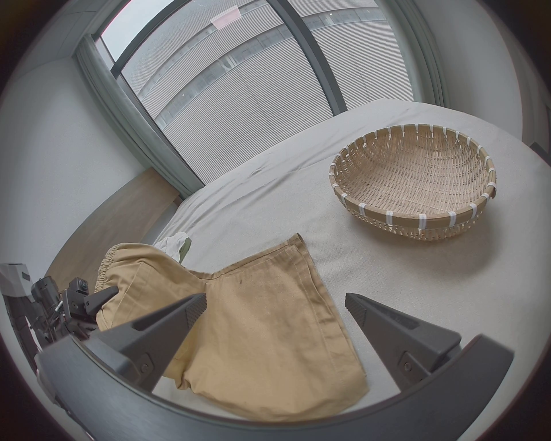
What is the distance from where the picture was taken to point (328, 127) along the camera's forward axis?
723 mm

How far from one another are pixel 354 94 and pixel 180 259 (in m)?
1.471

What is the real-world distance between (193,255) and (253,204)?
26.9cm

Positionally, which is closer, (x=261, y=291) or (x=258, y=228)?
(x=261, y=291)

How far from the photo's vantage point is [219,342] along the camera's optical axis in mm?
203

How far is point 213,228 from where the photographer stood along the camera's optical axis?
1.680 ft

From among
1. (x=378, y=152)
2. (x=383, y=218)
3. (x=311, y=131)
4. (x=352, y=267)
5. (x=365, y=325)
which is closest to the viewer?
(x=365, y=325)

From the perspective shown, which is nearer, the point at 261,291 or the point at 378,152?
the point at 261,291

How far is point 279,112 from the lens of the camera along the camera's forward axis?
100.3cm

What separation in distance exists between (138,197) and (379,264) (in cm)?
144.4

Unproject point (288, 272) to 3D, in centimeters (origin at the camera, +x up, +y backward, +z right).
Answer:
(-8.5, -23.7, 2.3)

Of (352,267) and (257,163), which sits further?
(257,163)

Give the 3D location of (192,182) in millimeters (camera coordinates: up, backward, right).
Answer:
(359, -1249, -761)

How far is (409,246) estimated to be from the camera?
151mm

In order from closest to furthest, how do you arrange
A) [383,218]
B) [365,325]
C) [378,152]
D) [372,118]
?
[365,325] < [383,218] < [378,152] < [372,118]

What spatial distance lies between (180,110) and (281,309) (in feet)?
5.022

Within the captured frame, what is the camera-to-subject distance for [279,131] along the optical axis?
108.5cm

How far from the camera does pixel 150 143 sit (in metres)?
0.934

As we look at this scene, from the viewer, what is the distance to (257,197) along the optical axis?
1.600 feet

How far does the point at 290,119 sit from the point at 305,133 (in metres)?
0.301

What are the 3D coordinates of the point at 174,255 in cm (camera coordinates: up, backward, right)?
(-13.5, -50.8, -39.2)

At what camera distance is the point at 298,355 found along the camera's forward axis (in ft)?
0.469

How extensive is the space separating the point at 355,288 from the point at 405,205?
169mm
